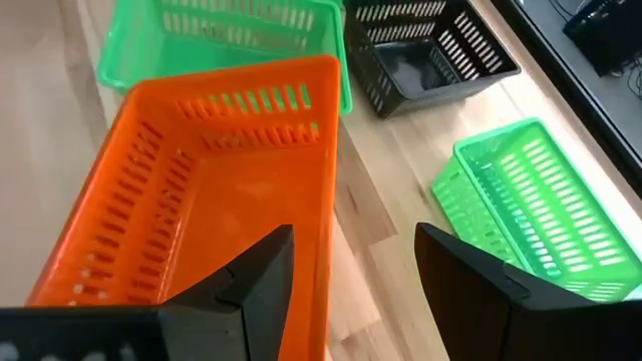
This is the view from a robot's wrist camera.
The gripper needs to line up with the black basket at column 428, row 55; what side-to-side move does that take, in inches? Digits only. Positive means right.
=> 4.0
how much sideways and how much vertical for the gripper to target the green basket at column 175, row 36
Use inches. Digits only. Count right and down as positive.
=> [-5.4, -2.9]
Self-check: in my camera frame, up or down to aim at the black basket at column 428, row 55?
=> up
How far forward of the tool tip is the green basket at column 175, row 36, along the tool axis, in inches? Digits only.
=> 7.6
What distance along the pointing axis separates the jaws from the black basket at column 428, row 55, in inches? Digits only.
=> 11.5
